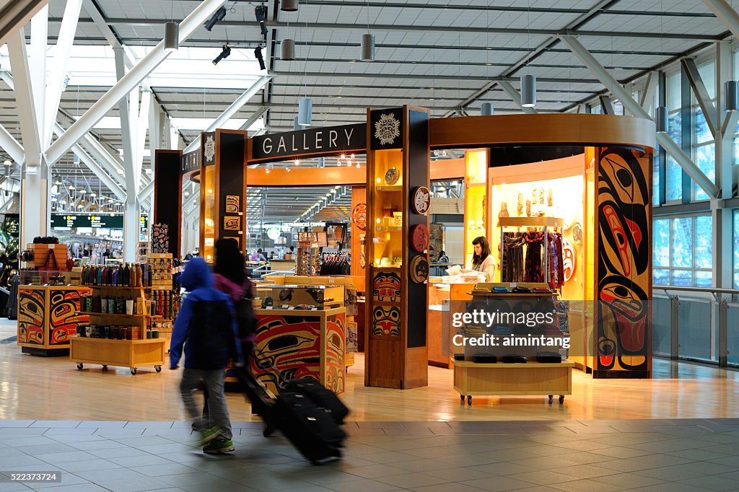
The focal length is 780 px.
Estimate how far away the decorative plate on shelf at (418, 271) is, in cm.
834.4
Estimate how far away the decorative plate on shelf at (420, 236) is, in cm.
830.5
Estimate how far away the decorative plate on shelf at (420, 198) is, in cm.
835.2
